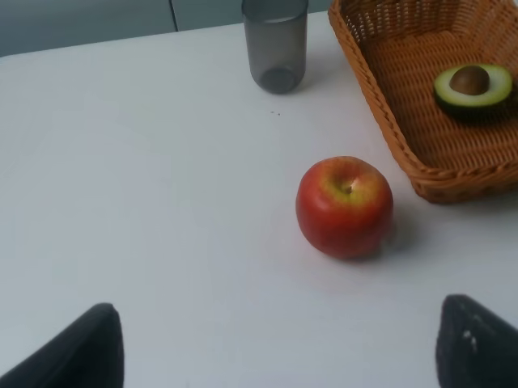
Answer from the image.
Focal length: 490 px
**Looking at the gripper camera image, is the apple at (344, 207) wider than 0.16 m? Yes or no?**
no

**From the camera's view, to reach the basket at (461, 190), which way must the apple at (344, 207) travel horizontally?**
right

